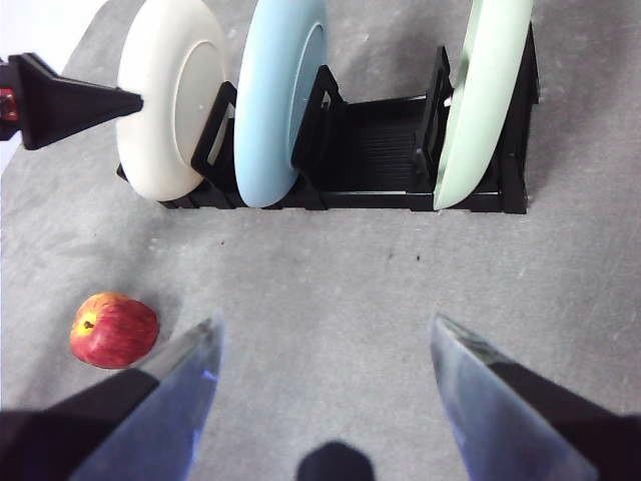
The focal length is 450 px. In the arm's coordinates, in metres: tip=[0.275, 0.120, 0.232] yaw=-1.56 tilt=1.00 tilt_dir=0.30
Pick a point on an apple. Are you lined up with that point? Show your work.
Apple: at (113, 329)
Going straight down, the gripper lands at: (458, 441)
Offset right in the picture ≈ -0.283 m
Offset up in the picture ≈ 0.102 m
Picture right, in the arm's axes = (cos(yaw), sin(yaw)) = (cos(-1.56), sin(-1.56)) = (0.011, -1.000)
Picture up, in the arm's axes = (-sin(yaw), cos(yaw)) = (1.000, 0.011)
Move = offset right * picture right + offset up * picture up = -0.283 * (0.011, -1.000) + 0.102 * (1.000, 0.011) = (0.099, 0.284) m
Target = tip + move = (0.275, 0.120) + (0.099, 0.284) = (0.374, 0.404) m
Distance to move = sqrt(0.099^2 + 0.284^2) = 0.301 m
Lined up (within 0.02 m)? 0.301 >= 0.02, so no
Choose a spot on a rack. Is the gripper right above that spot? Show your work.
Rack: at (381, 150)
Going straight down, the gripper lands at: (458, 441)
Offset right in the picture ≈ -0.031 m
Offset up in the picture ≈ 0.253 m
Picture right, in the arm's axes = (cos(yaw), sin(yaw)) = (cos(-1.56), sin(-1.56)) = (0.011, -1.000)
Picture up, in the arm's axes = (-sin(yaw), cos(yaw)) = (1.000, 0.011)
Move = offset right * picture right + offset up * picture up = -0.031 * (0.011, -1.000) + 0.253 * (1.000, 0.011) = (0.253, 0.034) m
Target = tip + move = (0.275, 0.120) + (0.253, 0.034) = (0.528, 0.154) m
Distance to move = sqrt(0.253^2 + 0.034^2) = 0.255 m
Lined up (within 0.02 m)? 0.255 >= 0.02, so no
